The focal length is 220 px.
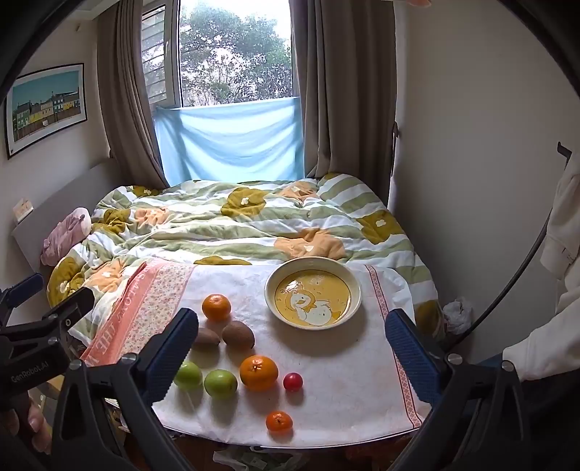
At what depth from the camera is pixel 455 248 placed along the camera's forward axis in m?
0.769

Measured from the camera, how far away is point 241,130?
4.641 ft

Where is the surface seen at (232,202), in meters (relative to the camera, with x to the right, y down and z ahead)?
(-0.306, -0.240, 1.143)

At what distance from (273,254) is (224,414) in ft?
2.055

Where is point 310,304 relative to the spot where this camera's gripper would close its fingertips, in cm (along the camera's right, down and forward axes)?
(3.9, 7.9, 31.3)

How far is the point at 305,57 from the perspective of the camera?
3.091 ft

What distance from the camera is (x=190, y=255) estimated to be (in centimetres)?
88.2

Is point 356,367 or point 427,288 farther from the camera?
point 427,288

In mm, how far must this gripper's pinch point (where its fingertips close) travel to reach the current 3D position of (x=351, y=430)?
277

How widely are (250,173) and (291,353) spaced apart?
1.467 m

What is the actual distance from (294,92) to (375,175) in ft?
2.674

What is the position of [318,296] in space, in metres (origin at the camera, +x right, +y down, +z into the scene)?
(0.058, 0.101, 0.458)

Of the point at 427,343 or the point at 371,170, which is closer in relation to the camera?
the point at 427,343

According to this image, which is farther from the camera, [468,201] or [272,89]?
[272,89]

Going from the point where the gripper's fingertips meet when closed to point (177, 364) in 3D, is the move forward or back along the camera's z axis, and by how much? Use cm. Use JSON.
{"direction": "back", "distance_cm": 4.8}

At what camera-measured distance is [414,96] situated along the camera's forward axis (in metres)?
0.886

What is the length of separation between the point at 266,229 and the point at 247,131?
895 mm

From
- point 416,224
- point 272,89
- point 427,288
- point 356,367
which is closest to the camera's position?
point 356,367

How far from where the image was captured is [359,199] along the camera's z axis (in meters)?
1.116

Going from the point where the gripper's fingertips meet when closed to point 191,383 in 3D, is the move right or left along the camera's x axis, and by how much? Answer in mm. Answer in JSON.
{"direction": "left", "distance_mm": 157}

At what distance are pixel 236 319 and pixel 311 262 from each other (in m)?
0.212

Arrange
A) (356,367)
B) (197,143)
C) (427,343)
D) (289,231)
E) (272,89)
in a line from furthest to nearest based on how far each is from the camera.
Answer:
(197,143) > (272,89) > (289,231) > (356,367) > (427,343)

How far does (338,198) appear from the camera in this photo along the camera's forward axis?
1.179 m

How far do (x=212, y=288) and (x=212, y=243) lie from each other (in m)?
0.488

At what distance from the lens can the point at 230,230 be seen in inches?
38.30

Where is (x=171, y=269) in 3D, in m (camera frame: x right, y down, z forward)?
(-0.322, 0.059, 0.541)

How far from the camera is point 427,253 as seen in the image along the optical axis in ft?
3.310
